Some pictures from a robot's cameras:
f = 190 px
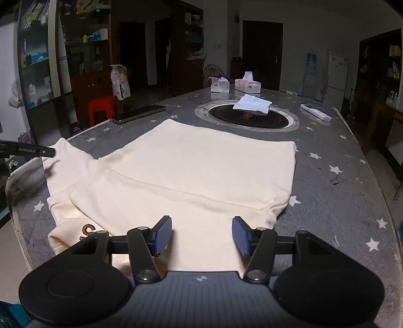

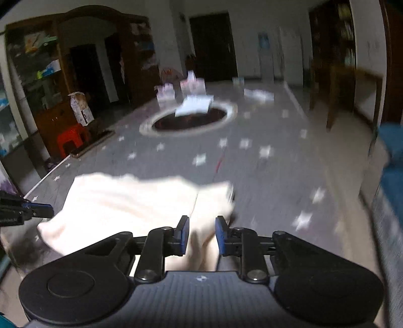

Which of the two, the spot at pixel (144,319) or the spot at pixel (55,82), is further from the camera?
The spot at pixel (55,82).
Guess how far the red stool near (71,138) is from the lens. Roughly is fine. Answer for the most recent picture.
167 cm.
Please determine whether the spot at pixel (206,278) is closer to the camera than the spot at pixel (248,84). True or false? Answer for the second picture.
True.
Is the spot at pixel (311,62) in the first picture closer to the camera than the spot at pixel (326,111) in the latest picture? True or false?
False.
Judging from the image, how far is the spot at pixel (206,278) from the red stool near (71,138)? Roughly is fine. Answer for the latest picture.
219 cm.
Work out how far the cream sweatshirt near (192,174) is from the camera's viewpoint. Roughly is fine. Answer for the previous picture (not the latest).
26 cm.
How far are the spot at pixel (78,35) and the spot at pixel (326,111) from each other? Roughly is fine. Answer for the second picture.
530 cm.
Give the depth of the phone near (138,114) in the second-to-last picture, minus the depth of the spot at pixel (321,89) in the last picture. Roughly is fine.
-271 cm.
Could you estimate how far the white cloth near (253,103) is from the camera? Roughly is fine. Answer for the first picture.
61 cm.
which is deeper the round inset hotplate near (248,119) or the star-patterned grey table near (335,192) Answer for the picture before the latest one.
The round inset hotplate.
